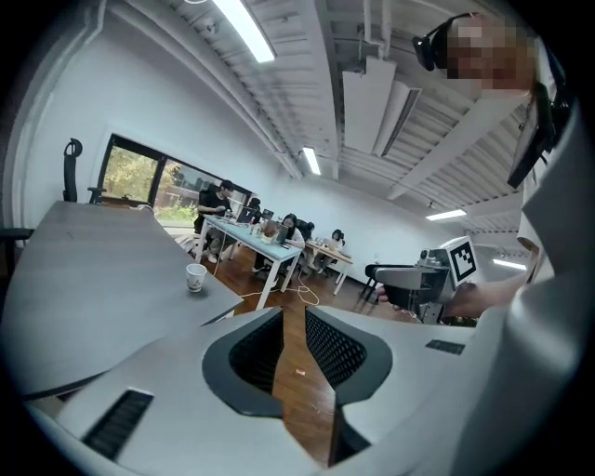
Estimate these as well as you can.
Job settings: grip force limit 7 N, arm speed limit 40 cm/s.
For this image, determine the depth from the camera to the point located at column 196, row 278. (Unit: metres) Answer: 0.42
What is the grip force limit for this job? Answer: The grip force limit is 7 N.
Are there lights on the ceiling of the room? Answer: Yes, there are.
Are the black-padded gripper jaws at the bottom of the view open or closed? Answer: The jaws are open, with a gap between them.
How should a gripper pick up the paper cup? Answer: Grip it gently around its sides and keep it upright so it isn't crushed or tipped.
